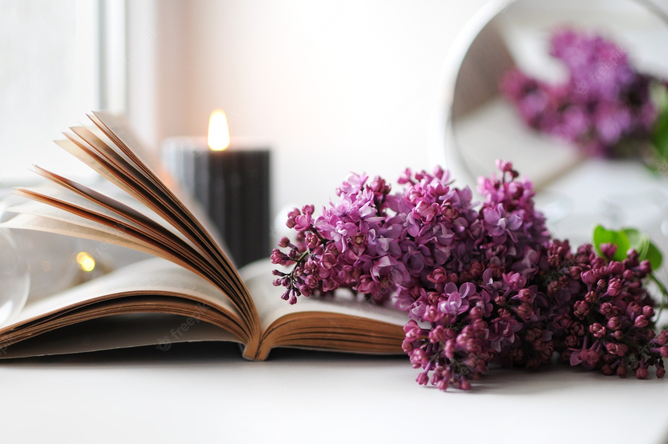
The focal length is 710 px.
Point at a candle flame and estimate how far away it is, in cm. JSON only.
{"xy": [218, 131], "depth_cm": 45.7}
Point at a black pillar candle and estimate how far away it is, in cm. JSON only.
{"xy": [226, 190], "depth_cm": 46.3}
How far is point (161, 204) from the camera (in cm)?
27.3
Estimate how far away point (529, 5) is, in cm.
44.3
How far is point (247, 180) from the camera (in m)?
0.465
